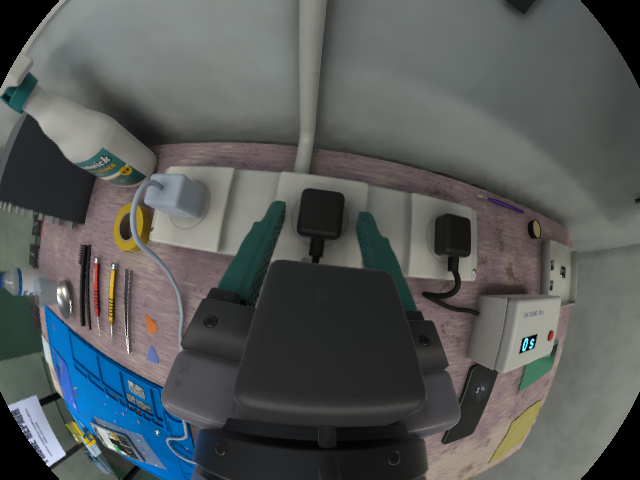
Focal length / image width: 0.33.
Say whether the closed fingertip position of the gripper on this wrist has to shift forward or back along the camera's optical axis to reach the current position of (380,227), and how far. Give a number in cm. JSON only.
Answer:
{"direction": "forward", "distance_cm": 3.0}

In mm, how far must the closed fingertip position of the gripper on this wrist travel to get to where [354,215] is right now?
36

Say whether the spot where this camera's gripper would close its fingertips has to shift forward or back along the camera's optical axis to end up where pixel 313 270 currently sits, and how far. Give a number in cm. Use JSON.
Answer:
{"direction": "back", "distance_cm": 11.9}

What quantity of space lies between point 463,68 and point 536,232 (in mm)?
327

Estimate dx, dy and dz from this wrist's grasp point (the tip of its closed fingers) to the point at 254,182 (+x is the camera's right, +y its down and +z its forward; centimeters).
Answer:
(-6.5, -3.7, 2.8)

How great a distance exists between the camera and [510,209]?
0.25 m

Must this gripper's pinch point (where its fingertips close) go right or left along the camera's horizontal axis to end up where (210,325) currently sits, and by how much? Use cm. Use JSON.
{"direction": "left", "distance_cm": 3.3}

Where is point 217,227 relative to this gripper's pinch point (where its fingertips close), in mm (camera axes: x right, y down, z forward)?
(-95, 8, 12)

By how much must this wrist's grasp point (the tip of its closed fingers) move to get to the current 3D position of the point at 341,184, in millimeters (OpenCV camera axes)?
(18, -32, 24)

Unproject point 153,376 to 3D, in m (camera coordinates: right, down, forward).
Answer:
(-0.227, 0.186, 0.185)

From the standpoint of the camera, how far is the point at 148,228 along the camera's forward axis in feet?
0.67

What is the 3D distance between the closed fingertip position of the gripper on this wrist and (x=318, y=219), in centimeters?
0.8

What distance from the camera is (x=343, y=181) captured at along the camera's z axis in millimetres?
192

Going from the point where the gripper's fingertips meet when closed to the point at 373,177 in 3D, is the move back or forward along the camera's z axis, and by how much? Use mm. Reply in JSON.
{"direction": "forward", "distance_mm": 70}

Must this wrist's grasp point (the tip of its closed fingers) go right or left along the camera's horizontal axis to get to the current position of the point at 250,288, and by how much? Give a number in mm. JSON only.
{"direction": "left", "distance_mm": 30}

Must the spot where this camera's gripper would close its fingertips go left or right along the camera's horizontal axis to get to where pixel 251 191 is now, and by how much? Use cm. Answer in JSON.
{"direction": "left", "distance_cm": 6.7}

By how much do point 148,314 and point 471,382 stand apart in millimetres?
449

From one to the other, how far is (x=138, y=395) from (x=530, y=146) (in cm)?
62.1

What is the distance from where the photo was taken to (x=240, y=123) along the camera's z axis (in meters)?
0.22

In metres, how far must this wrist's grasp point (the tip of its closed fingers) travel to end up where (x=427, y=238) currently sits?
0.11
